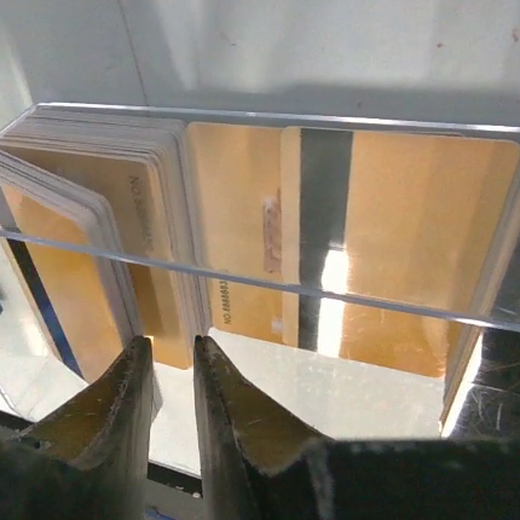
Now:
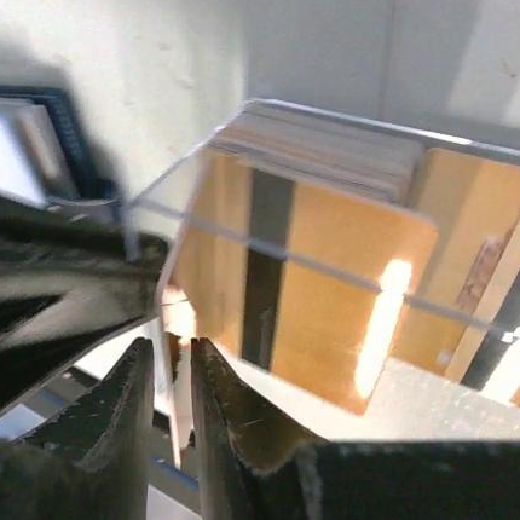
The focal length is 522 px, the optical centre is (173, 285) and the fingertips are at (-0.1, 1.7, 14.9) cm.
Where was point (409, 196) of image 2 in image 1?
[182, 172]
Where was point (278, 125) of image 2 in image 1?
[54, 124]
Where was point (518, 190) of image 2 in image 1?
[269, 149]
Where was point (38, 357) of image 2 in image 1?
out of view
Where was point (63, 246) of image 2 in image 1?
out of view
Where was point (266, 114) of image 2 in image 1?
[45, 116]
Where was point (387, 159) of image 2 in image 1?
[146, 138]
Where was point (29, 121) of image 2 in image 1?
out of view
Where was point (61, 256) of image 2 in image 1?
out of view
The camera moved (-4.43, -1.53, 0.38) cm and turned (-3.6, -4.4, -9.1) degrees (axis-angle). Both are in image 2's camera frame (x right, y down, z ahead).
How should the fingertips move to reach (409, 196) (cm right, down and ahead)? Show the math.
In image 1: (182, 172)
Lens distortion: small
With the camera's turn undone = (182, 172) rotated by (3.6, 4.4, 9.1) degrees = (243, 143)
Parallax in x = 243 − 409 = -166 px
Pixels from centre = 243 − 173 = 70 px
Depth = (focal length × move right − pixels from centre × move ahead) / parallax = (522 × (-4.43) − 70 × 0.38) / (-166) = (-2312.46 − 26.6) / (-166) = -2339.06 / (-166) = 14.1 cm
Right of the camera = (x − centre x) × depth / focal length = (409 − 173) × 14.1 / 522 = 6.4 cm
Down from the camera = (y − centre y) × depth / focal length = (196 − 285) × 14.1 / 522 = -2.4 cm
Offset = (right, down, depth) − fingertips = (6.4, -2.4, 14.1) − (-0.1, 1.7, 14.9) = (6.5, -4.1, -0.8) cm
Would the fingertips close on that exact spot? no
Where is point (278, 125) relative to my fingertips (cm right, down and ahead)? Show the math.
In image 1: (54, 124)
Lens distortion: small
With the camera's turn undone = (54, 124) rotated by (3.6, 4.4, 9.1) degrees = (123, 76)
Parallax in x = 123 − 278 = -155 px
Pixels from centre = 123 − 173 = -50 px
Depth = (focal length × move right − pixels from centre × move ahead) / parallax = (522 × (-4.43) − (-50) × 0.38) / (-155) = (-2312.46 − (-19)) / (-155) = -2293.46 / (-155) = 14.8 cm
Right of the camera = (x − centre x) × depth / focal length = (278 − 173) × 14.8 / 522 = 3.0 cm
Down from the camera = (y − centre y) × depth / focal length = (125 − 285) × 14.8 / 522 = -4.5 cm
Offset = (right, down, depth) − fingertips = (3.0, -4.5, 14.8) − (-0.1, 1.7, 14.9) = (3.1, -6.2, -0.1) cm
Would the fingertips close on that exact spot? no
